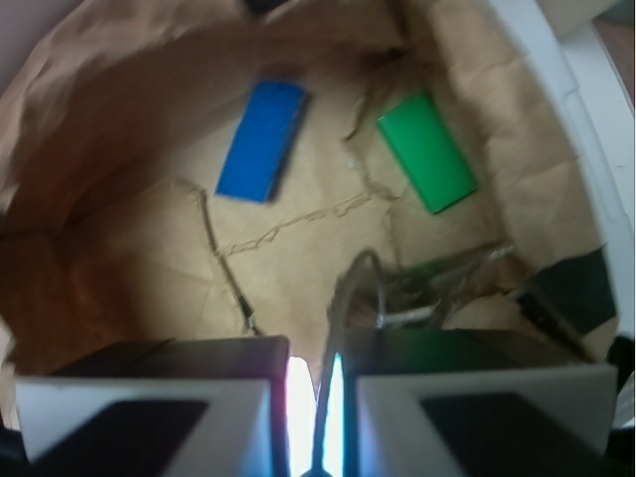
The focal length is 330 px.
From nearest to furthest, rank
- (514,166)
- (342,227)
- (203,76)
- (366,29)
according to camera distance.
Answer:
(514,166)
(366,29)
(203,76)
(342,227)

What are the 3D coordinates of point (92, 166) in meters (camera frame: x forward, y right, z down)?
(0.187, -0.123, -0.045)

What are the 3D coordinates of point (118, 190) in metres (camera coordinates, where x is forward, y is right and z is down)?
(0.203, -0.116, -0.034)

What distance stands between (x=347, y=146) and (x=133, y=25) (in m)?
0.12

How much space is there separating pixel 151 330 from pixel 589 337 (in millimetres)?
227

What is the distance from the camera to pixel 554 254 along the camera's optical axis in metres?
0.09

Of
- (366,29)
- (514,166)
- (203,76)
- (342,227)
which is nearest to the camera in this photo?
(514,166)

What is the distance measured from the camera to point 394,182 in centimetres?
19.5

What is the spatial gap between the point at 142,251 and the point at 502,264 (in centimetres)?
22.0

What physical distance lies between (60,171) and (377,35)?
0.549 feet

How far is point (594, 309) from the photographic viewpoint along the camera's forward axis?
0.09m

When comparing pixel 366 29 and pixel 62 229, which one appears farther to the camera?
pixel 62 229

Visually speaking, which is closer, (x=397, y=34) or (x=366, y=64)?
(x=397, y=34)

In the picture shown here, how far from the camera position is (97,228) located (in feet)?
0.68

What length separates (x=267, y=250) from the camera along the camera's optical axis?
0.679ft

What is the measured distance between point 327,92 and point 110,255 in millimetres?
172

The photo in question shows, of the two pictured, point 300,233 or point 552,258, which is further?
point 300,233

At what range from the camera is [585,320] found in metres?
0.09

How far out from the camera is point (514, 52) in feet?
0.26

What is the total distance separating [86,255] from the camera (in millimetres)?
210

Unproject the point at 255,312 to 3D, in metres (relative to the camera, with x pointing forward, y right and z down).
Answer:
(0.210, -0.030, 0.044)

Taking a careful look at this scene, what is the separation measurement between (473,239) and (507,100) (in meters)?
0.13

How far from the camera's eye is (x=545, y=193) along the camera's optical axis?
0.09 metres
